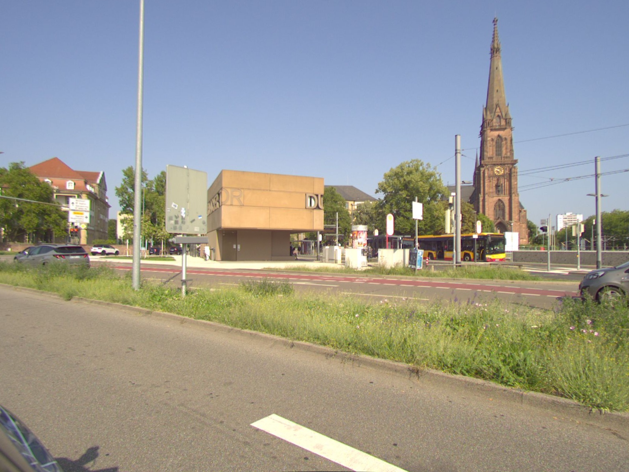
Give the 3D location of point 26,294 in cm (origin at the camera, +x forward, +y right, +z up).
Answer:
(1235, -882, -175)

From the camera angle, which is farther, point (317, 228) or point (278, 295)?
point (317, 228)

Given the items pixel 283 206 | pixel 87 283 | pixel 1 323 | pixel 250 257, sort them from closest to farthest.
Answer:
pixel 1 323 → pixel 87 283 → pixel 283 206 → pixel 250 257

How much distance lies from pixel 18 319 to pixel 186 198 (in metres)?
4.07

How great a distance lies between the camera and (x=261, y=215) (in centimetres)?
3370

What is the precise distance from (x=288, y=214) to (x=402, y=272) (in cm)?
1780

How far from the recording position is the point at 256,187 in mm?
33666

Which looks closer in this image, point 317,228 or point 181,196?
point 181,196

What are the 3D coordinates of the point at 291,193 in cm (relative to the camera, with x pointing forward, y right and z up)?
(3473, -207, 365)

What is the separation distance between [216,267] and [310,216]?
31.0 feet

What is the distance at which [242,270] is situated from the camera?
27.0 metres

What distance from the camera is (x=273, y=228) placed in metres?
34.1

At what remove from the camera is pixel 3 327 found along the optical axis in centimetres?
722

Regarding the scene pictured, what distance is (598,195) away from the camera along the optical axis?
24292mm

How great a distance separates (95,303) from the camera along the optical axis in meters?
9.55

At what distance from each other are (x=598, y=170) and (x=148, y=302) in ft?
89.4

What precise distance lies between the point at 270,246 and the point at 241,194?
641 centimetres

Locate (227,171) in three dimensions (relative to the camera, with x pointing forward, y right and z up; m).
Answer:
(32.87, -7.28, 5.21)

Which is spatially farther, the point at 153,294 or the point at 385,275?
the point at 385,275

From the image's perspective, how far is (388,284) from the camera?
15.3 metres

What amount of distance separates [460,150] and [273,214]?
1804 cm

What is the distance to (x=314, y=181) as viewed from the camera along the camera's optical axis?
35.6m

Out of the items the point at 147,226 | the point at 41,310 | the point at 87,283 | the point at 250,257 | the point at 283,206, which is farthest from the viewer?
the point at 147,226
